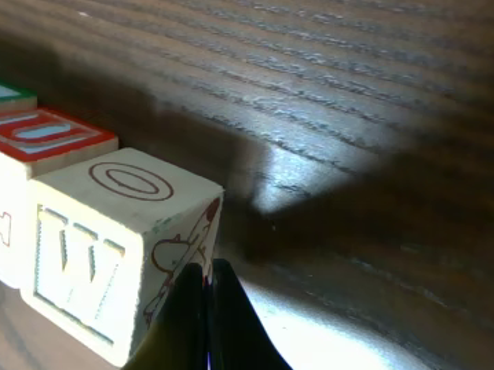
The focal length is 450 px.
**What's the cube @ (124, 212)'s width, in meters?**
0.032m.

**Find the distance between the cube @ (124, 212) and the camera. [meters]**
0.077m.

